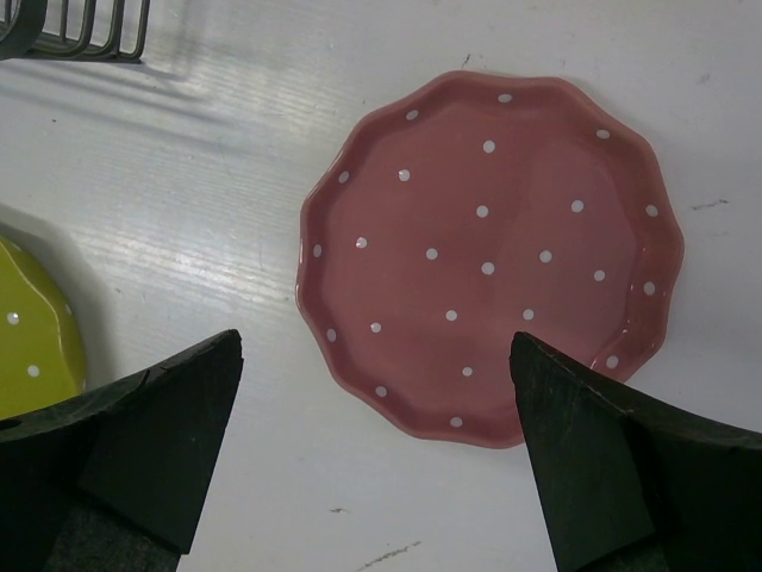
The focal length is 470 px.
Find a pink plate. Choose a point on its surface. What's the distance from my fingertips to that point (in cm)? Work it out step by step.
Where the fingertips would meet: at (373, 341), depth: about 14.9 cm
Pink plate: at (488, 207), depth: about 24.9 cm
Ahead = object depth - fingertip depth = 24.9 - 14.9 = 10.0 cm
Right of the fingertips: about 5.7 cm
Down from the fingertips: about -5.9 cm
Distance = sqrt(ahead^2 + right^2 + down^2) = sqrt(10.0^2 + 5.7^2 + (-5.9)^2) = 12.9 cm
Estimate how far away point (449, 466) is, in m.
0.291
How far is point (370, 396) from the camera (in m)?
0.263
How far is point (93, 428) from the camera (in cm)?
7.6
